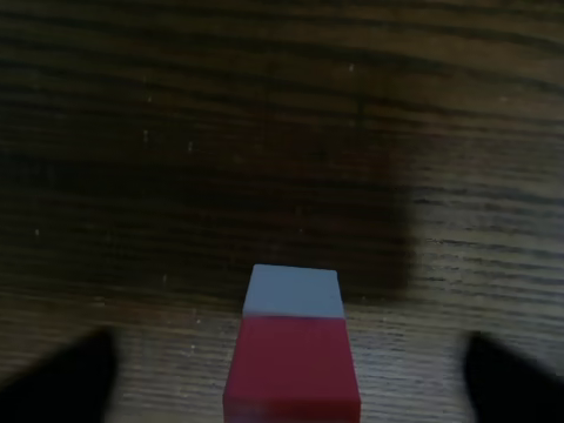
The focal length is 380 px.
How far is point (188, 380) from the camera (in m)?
0.133
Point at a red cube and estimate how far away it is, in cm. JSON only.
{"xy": [293, 382], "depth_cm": 7.3}
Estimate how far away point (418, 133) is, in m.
0.106
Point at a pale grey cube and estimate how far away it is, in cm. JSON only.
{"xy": [293, 291], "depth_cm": 10.5}
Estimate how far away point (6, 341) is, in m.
0.131
